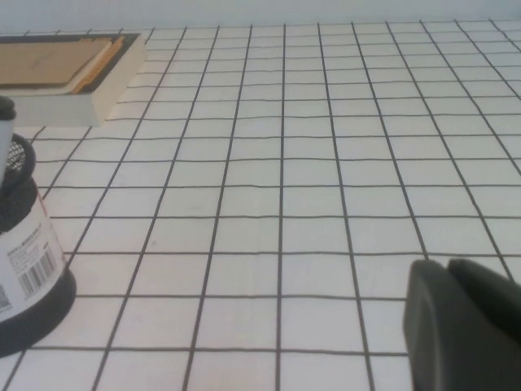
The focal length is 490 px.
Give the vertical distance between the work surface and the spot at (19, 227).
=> Approximately 0.074 m
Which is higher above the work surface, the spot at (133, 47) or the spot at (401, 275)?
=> The spot at (133, 47)
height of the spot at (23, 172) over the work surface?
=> Approximately 0.096 m
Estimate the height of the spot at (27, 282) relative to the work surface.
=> Approximately 0.043 m
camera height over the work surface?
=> Approximately 0.231 m
